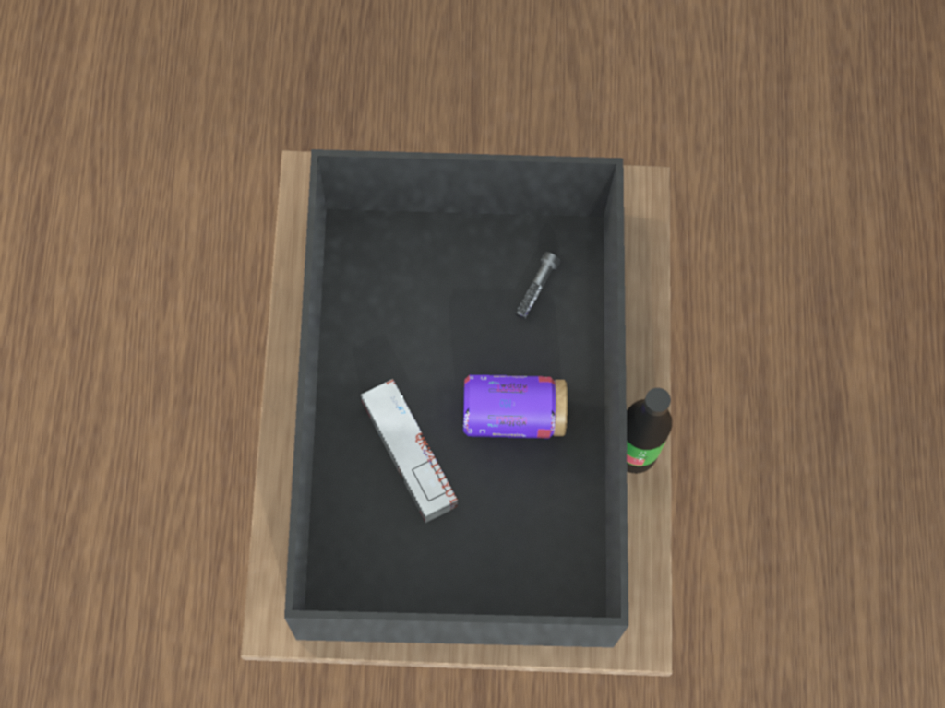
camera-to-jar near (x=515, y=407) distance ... 2.0m
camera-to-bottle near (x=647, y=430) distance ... 1.9m
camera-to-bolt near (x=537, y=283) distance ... 2.1m
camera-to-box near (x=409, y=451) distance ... 2.1m
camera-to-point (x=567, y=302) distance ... 2.2m
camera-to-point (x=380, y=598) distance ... 2.0m
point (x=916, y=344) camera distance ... 2.9m
